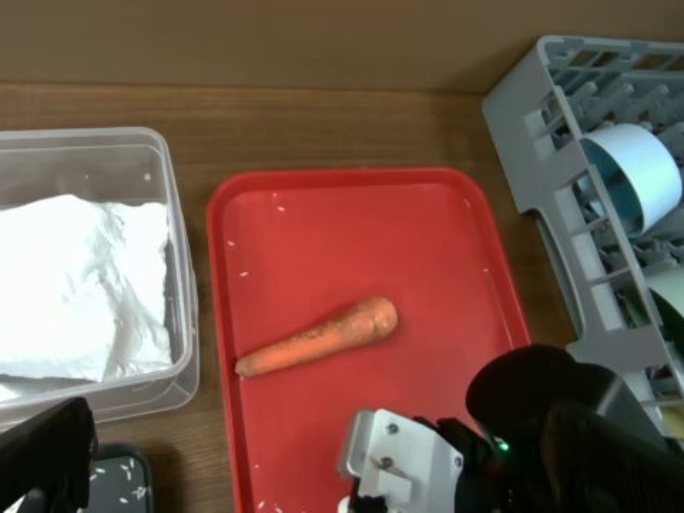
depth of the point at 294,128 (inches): 19.6
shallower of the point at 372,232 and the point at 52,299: point at 52,299
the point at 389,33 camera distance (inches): 18.4
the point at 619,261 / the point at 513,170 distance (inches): 6.3
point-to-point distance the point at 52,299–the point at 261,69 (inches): 12.0
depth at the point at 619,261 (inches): 17.1
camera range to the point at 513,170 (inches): 21.3
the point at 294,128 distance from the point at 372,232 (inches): 5.6
